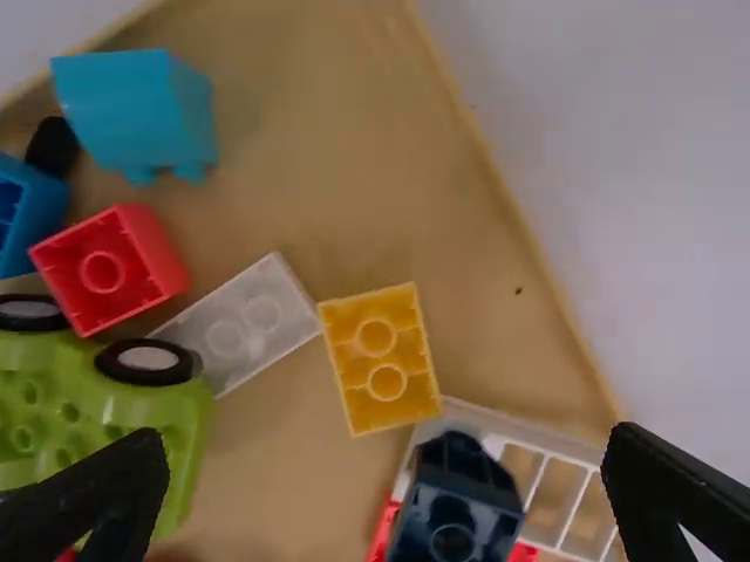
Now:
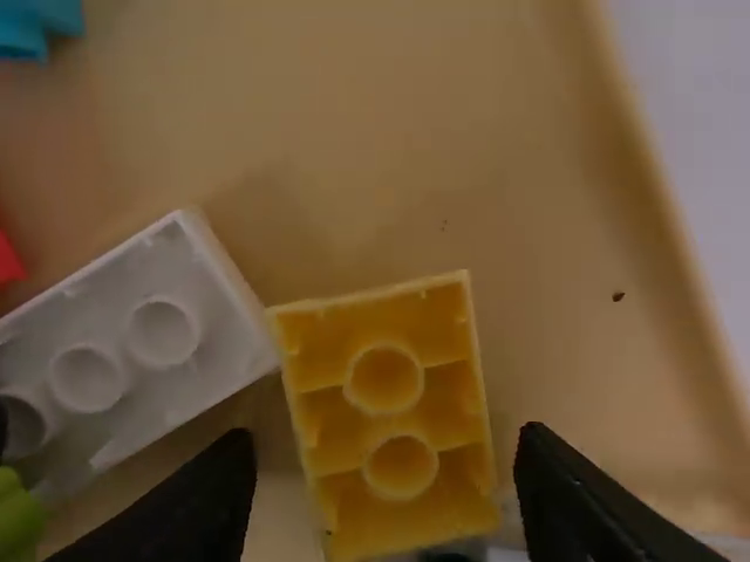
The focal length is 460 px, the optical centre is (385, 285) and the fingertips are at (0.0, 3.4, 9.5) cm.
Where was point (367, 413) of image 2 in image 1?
[368, 356]
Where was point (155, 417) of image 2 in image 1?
[258, 360]
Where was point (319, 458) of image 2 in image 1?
[345, 379]
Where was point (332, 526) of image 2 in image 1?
[353, 416]
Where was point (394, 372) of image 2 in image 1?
[380, 334]
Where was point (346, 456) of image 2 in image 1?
[359, 379]
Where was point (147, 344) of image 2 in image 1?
[255, 323]
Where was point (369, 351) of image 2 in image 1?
[367, 323]
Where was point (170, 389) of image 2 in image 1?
[267, 345]
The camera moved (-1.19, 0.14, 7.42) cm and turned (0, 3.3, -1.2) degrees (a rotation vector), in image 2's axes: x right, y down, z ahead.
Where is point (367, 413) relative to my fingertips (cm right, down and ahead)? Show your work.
In image 1: (368, 356)
Lens distortion: small
Without the rotation = (368, 356) rotated by (0, -3.3, 1.2) degrees = (340, 356)
Parallax in y = 356 - 413 = -57 px
Pixels from centre = 356 - 285 = 71 px
Depth = (focal length · move down - pixels from centre · move ahead) / parallax = (460 · 0.14 - 71 · 7.42) / (-57) = (64.4 - 526.82) / (-57) = -462.42 / (-57) = 8.1 cm
Right of the camera = (x - centre x) · depth / focal length = (367 - 385) · 8.1 / 460 = -0.3 cm
Down from the camera = (y - centre y) · depth / focal length = (413 - 285) · 8.1 / 460 = 2.3 cm
From the fingertips = (right, down, depth) - fingertips = (-0.3, 2.3, 8.1) - (0.0, 3.4, 9.5) = (-0.3, -1.1, -1.4) cm
Between the fingers? maybe
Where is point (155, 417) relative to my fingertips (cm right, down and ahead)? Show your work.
In image 1: (258, 360)
Lens distortion: small
Without the rotation = (258, 360) rotated by (0, -3.3, 1.2) degrees = (227, 358)
Parallax in x = 227 - 155 = 72 px
Pixels from centre = 227 - 385 = -158 px
Depth = (focal length · move right - pixels from centre · move ahead) / parallax = (460 · (-1.19) - (-158) · 7.42) / 72 = (-547.4 - (-1172.36)) / 72 = 624.96 / 72 = 8.7 cm
Right of the camera = (x - centre x) · depth / focal length = (155 - 385) · 8.7 / 460 = -4.3 cm
Down from the camera = (y - centre y) · depth / focal length = (417 - 285) · 8.7 / 460 = 2.5 cm
From the fingertips = (right, down, depth) - fingertips = (-4.3, 2.5, 8.7) - (0.0, 3.4, 9.5) = (-4.3, -0.9, -0.8) cm
Between the fingers? maybe
